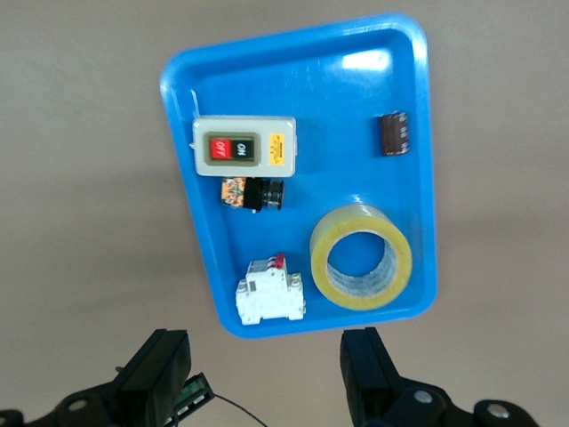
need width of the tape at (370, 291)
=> 10.8 centimeters
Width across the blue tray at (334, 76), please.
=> 26.1 centimeters
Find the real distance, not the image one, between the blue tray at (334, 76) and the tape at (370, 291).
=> 24.1 centimeters
